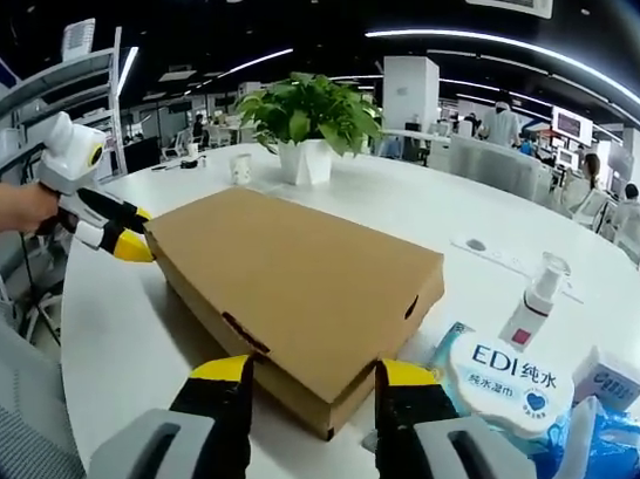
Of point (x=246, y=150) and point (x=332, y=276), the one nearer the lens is point (x=332, y=276).
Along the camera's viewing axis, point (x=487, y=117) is one hundred ninety-seven centimetres out.
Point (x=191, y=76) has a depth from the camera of four hundred fifty-seven centimetres.
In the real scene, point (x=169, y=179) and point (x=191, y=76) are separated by five hundred ninety-six centimetres, point to point.
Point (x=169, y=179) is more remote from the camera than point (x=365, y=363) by seventy-two centimetres.
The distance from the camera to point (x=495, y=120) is one hundred eighty-four centimetres.
